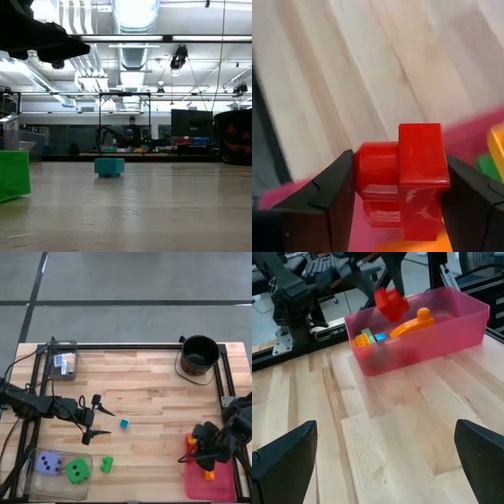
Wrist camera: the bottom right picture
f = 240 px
To grasp the red brick at (x=390, y=303), the gripper must open about 0.04 meters.
Lengthwise, the red brick at (x=390, y=303) comes in at around 0.06 meters.
